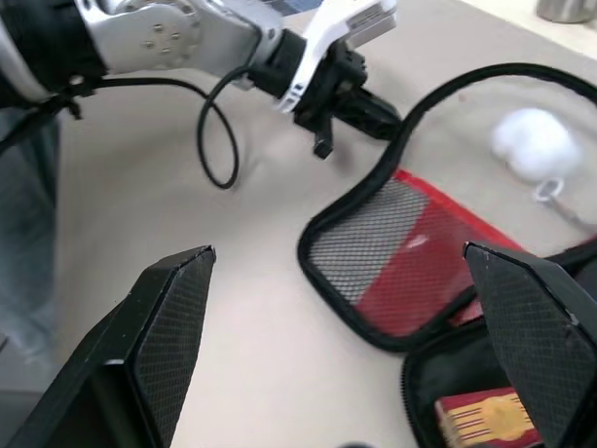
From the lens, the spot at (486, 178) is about 12.1 inches away.
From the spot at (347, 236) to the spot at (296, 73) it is 4.8 inches.
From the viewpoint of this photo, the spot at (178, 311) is 3.0 inches away.
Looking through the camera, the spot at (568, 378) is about 2.6 inches away.
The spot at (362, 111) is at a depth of 12.3 inches.
